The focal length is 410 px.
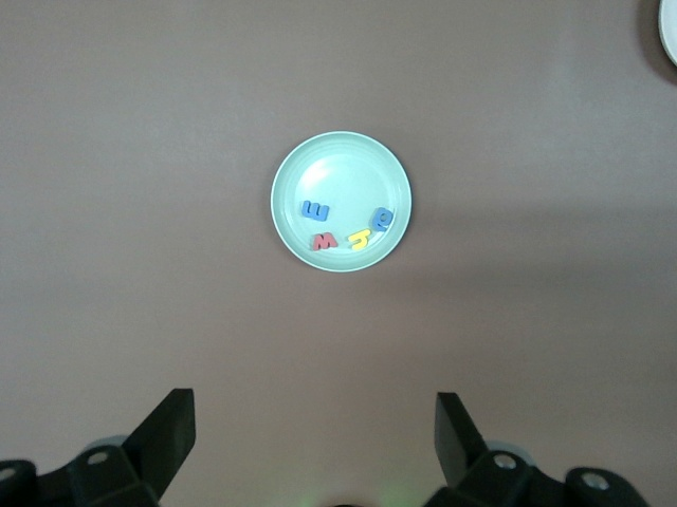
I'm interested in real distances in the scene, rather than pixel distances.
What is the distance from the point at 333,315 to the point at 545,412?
389mm

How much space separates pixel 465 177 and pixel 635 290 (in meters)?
0.325

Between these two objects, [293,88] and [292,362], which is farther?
[292,362]

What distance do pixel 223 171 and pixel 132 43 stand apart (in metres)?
0.211

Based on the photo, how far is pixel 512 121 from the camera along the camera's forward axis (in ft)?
1.908

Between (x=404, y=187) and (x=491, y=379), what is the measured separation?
34.5 cm

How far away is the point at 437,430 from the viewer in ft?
0.479

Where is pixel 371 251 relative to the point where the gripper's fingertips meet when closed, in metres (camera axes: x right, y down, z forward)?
(0.055, -0.071, 0.442)

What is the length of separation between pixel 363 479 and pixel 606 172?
2.051ft

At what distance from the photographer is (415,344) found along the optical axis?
652 mm

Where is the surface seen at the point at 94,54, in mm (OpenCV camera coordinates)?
(-345, -285, 567)

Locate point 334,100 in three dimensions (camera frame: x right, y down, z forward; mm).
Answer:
(-10, -222, 577)

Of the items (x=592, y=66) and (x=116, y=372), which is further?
(x=116, y=372)

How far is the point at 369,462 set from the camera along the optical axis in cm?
69.6

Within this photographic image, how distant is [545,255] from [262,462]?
57.3 cm

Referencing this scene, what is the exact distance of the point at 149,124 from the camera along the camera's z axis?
1.920 feet

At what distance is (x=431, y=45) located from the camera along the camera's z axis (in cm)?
56.2

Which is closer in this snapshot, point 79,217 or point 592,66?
point 592,66

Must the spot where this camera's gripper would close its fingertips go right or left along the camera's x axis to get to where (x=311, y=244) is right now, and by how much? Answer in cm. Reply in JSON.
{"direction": "left", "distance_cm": 3.5}

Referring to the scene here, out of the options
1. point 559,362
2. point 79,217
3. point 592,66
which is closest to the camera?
point 592,66

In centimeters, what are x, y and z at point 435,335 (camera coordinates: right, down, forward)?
(14.8, 12.3, 64.8)

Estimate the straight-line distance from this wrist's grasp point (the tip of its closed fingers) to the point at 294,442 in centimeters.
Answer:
58.4

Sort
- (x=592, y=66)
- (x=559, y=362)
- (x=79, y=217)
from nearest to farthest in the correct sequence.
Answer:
(x=592, y=66) → (x=79, y=217) → (x=559, y=362)

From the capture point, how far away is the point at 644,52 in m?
0.564

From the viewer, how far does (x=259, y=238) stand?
24.32 inches

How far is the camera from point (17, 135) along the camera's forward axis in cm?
59.0

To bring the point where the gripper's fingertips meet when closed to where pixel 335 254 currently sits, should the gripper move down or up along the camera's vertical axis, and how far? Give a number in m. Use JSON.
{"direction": "up", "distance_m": 0.068}
